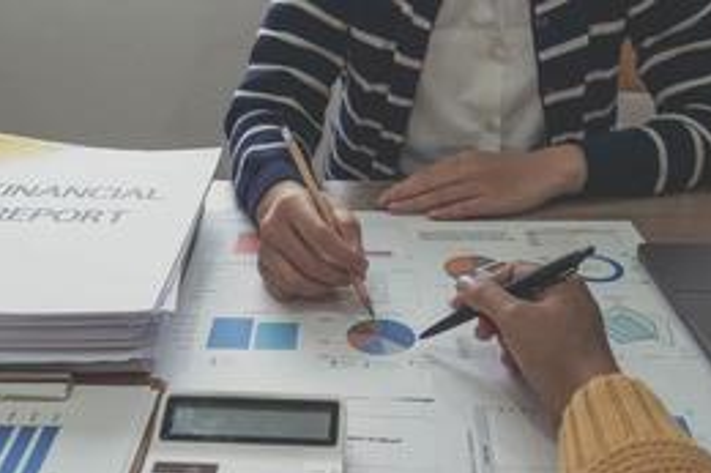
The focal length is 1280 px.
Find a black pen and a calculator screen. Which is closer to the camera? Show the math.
Black pen: pixel (520, 288), depth ~ 89.2 cm
Calculator screen: pixel (252, 419), depth ~ 78.8 cm
Comparison: 78.8 < 89.2
Closer: calculator screen
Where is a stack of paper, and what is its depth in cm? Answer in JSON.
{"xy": [17, 261], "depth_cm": 89.5}
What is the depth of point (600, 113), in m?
1.326
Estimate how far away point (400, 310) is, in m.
0.938
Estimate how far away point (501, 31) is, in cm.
126.1
